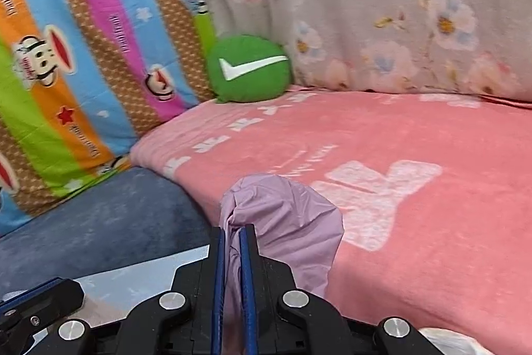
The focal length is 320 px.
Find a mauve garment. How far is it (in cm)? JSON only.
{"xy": [299, 227], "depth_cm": 14.7}
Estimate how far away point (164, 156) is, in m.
1.054
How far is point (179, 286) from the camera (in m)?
0.089
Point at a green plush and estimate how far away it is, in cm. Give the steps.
Pixel: (247, 67)
Edge pixels: (207, 73), (290, 64)
Span in pixels = sqrt((290 - 207)**2 + (73 - 64)**2) = 83 px
Real span ~ 35.3 cm
Depth = focal length * real span / span in pixels = 320 * 35.3 / 83 = 136.1 cm
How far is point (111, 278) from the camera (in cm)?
62.7
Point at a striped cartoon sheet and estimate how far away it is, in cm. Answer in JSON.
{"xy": [15, 53], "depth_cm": 84.2}
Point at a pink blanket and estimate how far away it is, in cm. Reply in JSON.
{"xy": [486, 224], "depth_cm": 38.9}
